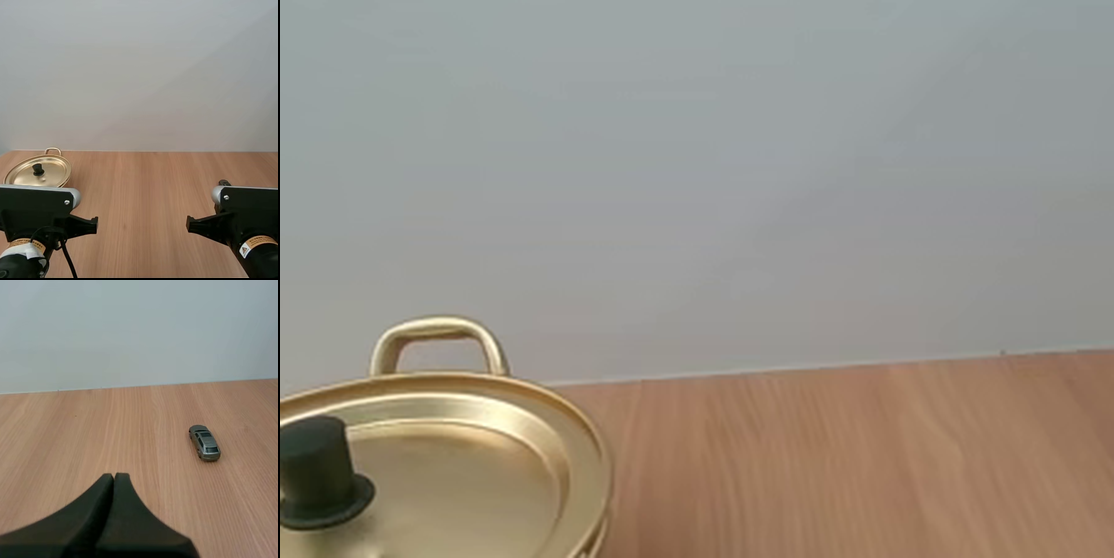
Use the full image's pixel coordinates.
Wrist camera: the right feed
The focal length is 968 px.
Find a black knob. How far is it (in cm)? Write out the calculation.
Pixel: (316, 469)
Opposite edges: (306, 417), (331, 526)
Size in the image = √((331 - 306)² + (526 - 417)²) = 112 px
Actual size ≈ 3.1 cm
Depth = focal length · actual size / size in the image = 968 · 3.1 / 112 = 26.8 cm
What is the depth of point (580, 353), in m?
0.499
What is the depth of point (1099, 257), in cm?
47.4
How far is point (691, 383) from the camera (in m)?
0.498
